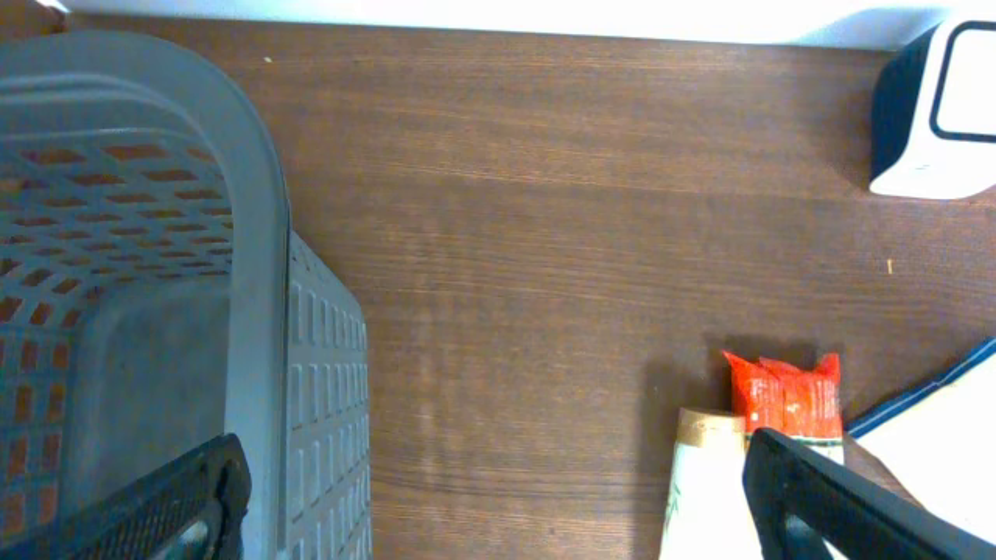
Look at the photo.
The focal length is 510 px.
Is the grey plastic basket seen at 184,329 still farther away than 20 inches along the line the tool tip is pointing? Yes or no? No.
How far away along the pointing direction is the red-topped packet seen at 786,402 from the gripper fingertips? 9.1 inches.
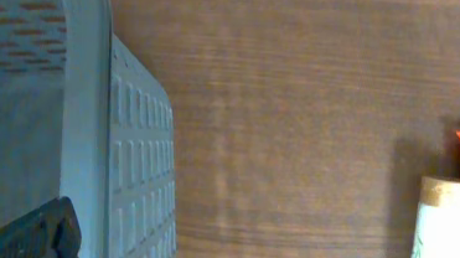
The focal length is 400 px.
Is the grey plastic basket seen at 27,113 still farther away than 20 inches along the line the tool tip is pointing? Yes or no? No.
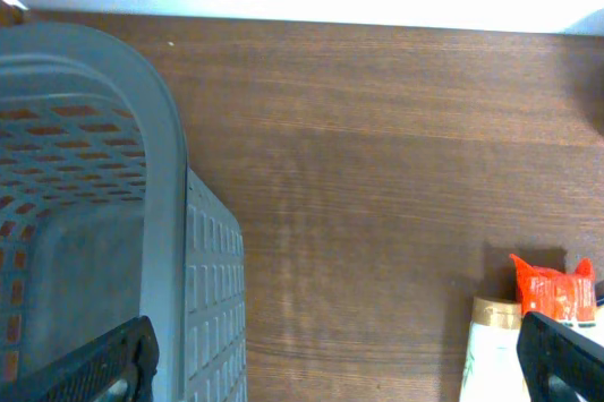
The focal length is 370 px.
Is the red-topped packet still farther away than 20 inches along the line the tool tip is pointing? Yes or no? No.
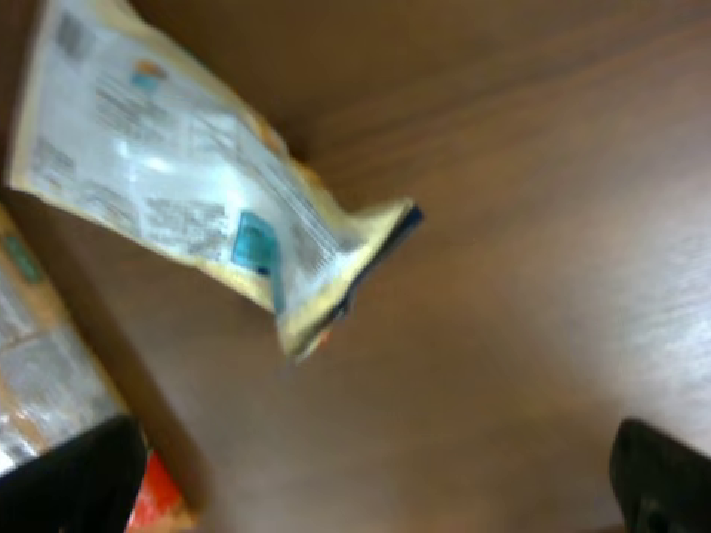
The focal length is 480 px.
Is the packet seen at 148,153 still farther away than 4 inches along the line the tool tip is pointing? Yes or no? Yes.
